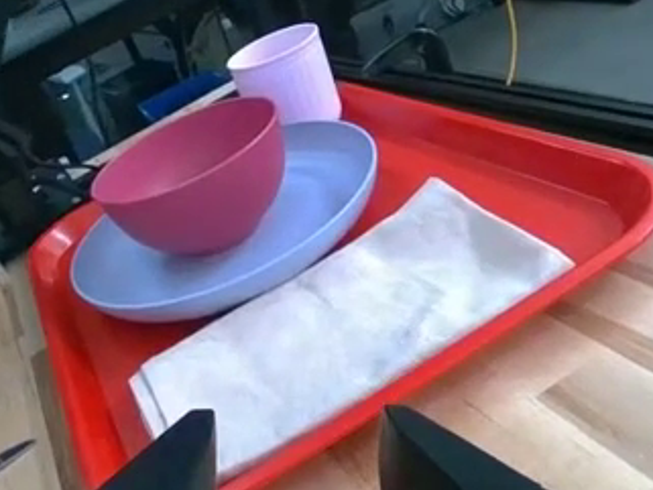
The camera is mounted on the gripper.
sensor-to-lavender plate distance = 499 millimeters
the pink bowl located at (186, 190) measured width = 128 millimeters
the pink bowl located at (186, 190) camera range = 422 millimeters
